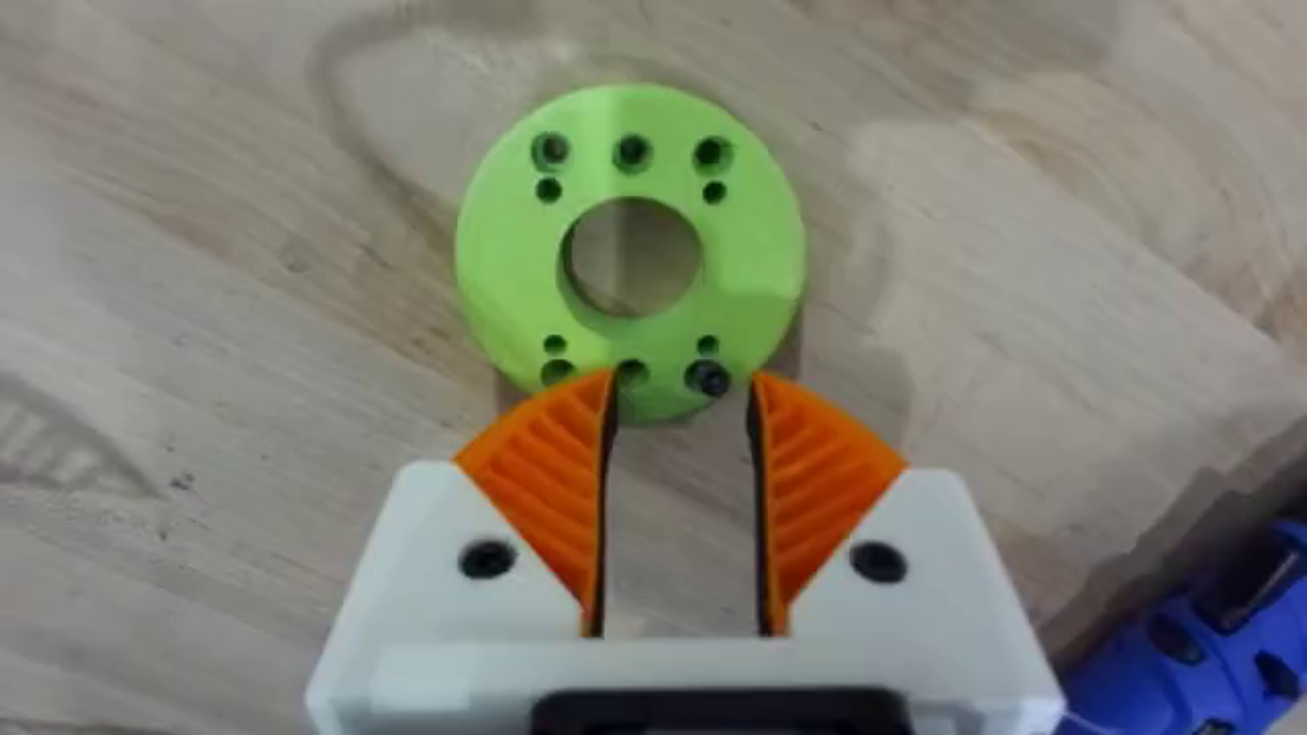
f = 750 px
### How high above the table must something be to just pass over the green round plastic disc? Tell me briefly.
Its top is 2.0 centimetres up.

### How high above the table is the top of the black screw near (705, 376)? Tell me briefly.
Its top is 2.1 centimetres up.

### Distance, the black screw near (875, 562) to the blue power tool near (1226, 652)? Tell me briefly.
About 20.5 centimetres.

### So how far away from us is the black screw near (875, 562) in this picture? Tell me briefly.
Its depth is about 9.1 centimetres.

